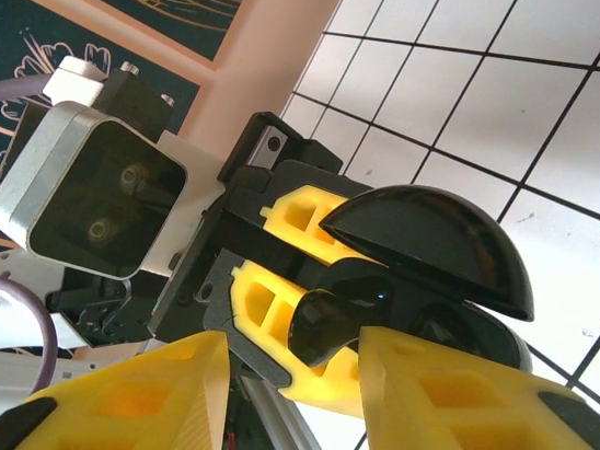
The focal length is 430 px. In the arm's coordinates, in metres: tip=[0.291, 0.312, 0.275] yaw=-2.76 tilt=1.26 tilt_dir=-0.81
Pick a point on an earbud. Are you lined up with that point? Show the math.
Earbud: at (333, 324)
Going straight down, the gripper lands at: (299, 352)
Offset right in the picture ≈ 0.008 m
Offset up in the picture ≈ 0.004 m
Picture right, in the arm's axes = (cos(yaw), sin(yaw)) = (cos(-2.76), sin(-2.76)) = (-0.928, -0.372)
Picture up, in the arm's axes = (-sin(yaw), cos(yaw)) = (0.372, -0.928)
Move = offset right * picture right + offset up * picture up = 0.008 * (-0.928, -0.372) + 0.004 * (0.372, -0.928) = (-0.006, -0.007) m
Target = tip + move = (0.291, 0.312) + (-0.006, -0.007) = (0.285, 0.305) m
Length of the move = sqrt((-0.006)^2 + (-0.007)^2) = 0.009 m
Lined up (within 0.02 m)? 0.009 < 0.02, so yes
